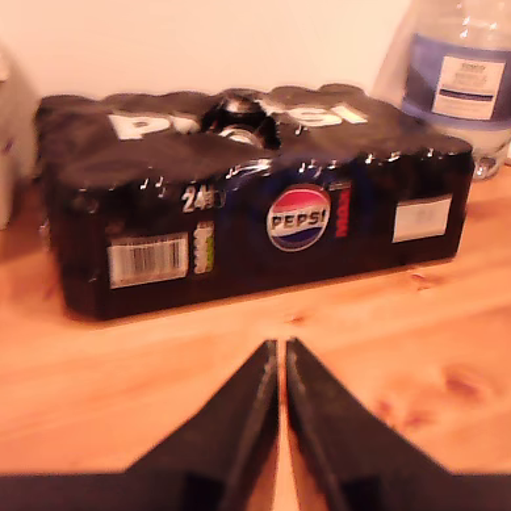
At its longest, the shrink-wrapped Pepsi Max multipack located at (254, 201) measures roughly 38.6 centimetres.
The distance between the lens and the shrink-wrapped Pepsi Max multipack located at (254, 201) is 48.8 centimetres.
